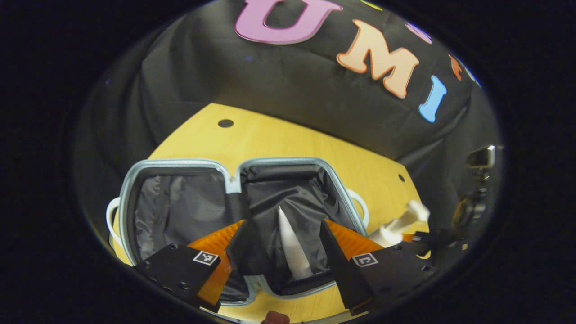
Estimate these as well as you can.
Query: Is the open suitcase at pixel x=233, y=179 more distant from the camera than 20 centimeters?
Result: yes
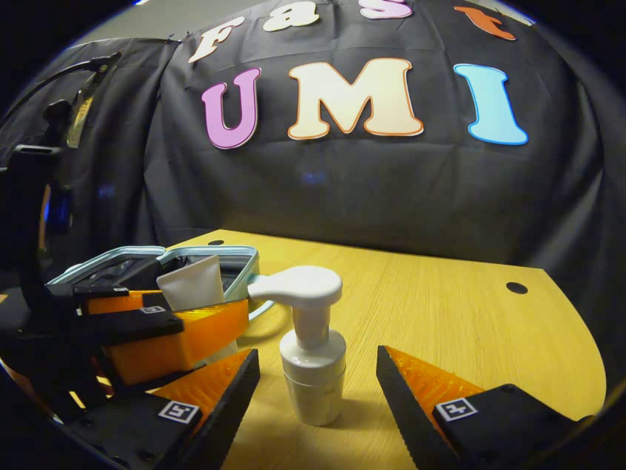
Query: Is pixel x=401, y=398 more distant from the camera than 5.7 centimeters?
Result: yes
